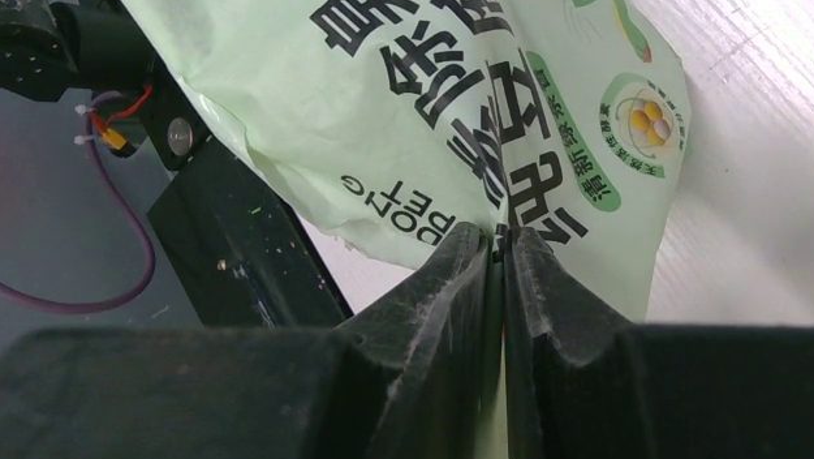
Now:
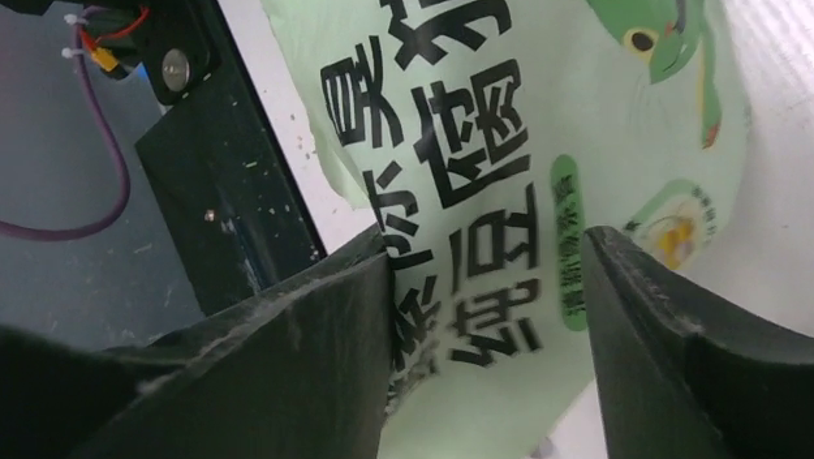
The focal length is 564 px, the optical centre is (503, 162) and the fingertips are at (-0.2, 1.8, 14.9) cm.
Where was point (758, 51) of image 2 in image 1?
[676, 26]
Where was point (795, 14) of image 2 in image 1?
out of view
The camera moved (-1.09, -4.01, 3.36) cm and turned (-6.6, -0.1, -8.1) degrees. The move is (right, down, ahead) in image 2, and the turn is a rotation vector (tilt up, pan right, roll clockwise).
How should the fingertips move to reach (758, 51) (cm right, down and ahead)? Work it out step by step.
Match in image 1: (676, 26)
Lens distortion: small
Corrected for the turn = (676, 26) rotated by (6.6, 0.1, 8.1) degrees = (705, -18)
Parallax in y = -18 - 51 = -69 px
Pixels from centre = -18 - 162 = -180 px
Depth = (focal length × move down - pixels from centre × move ahead) / parallax = (564 × (-4.01) - (-180) × 3.36) / (-69) = (-2261.64 - (-604.8)) / (-69) = -1656.84 / (-69) = 24.0 cm
Right of the camera = (x - centre x) × depth / focal length = (758 - 503) × 24.0 / 564 = 10.9 cm
Down from the camera = (y - centre y) × depth / focal length = (51 - 162) × 24.0 / 564 = -4.7 cm
Offset = (right, down, depth) - fingertips = (10.9, -4.7, 24.0) - (-0.2, 1.8, 14.9) = (11.1, -6.5, 9.1) cm
If I closed now, would that point be between the fingertips? no
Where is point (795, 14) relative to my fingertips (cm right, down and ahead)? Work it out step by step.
Match in image 1: out of view, so can't triangulate
Depth ≈ 23.2 cm
Right of the camera = (x - centre x) × depth / focal length = (795 - 503) × 23.2 / 564 = 12.0 cm
Down from the camera = (y - centre y) × depth / focal length = (14 - 162) × 23.2 / 564 = -6.1 cm
Offset = (right, down, depth) - fingertips = (12.0, -6.1, 23.2) - (-0.2, 1.8, 14.9) = (12.2, -7.9, 8.3) cm
If I closed now, would that point be between the fingertips? no
